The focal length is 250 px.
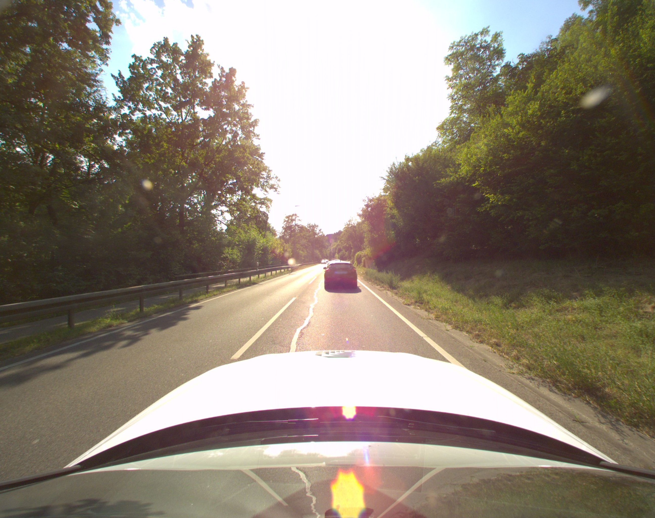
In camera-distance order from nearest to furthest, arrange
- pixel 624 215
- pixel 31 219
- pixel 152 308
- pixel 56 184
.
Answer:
pixel 624 215 < pixel 56 184 < pixel 152 308 < pixel 31 219

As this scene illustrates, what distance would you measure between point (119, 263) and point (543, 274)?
55.4ft

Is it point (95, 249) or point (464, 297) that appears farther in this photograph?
point (95, 249)

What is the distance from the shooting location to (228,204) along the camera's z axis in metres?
16.5

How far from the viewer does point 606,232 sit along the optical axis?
21.7 feet

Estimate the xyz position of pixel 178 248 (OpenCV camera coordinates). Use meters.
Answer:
(-9.62, -0.57, 15.37)

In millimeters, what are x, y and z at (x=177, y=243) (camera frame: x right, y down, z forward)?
(-8869, -803, 14071)

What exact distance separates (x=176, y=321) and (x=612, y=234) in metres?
11.0

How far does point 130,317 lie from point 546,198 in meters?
13.0

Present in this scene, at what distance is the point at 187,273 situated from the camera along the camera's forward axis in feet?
49.5

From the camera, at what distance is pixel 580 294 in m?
5.05

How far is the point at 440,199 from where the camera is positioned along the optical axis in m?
12.7

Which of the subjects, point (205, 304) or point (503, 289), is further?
point (205, 304)

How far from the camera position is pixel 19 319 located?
179 inches

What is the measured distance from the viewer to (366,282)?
15.9 metres

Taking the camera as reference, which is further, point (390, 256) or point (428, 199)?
point (390, 256)

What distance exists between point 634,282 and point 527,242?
184 inches

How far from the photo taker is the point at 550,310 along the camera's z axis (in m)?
5.37

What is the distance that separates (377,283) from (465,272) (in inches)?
216

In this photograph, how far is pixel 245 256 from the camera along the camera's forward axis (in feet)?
86.2

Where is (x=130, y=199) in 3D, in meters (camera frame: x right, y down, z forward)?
(-7.47, -2.13, 9.07)

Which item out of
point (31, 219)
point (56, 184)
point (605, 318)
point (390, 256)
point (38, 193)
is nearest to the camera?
point (605, 318)

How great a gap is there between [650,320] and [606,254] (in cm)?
423
